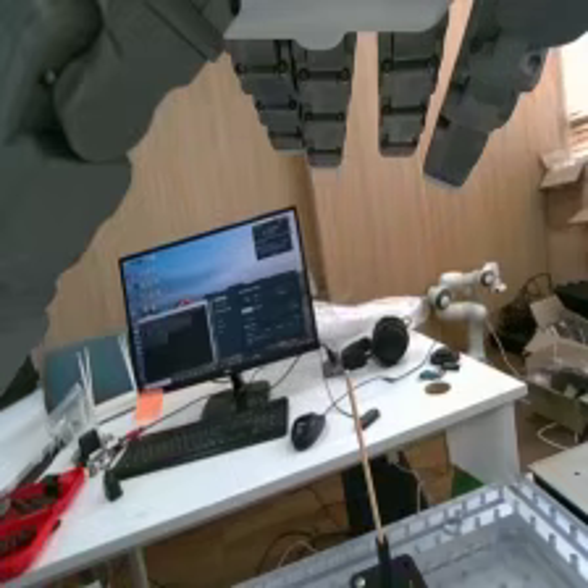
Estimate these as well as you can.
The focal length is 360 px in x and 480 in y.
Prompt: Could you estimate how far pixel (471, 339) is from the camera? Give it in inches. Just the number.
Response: 103.4

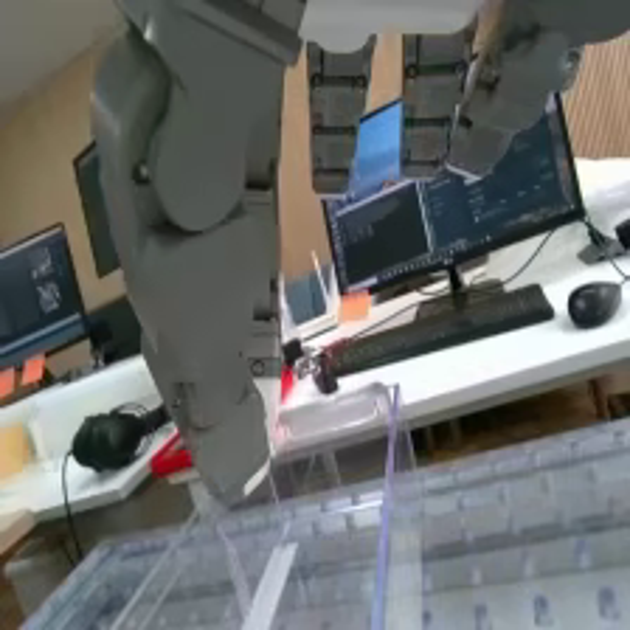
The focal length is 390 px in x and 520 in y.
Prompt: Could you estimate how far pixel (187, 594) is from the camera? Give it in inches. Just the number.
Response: 10.2

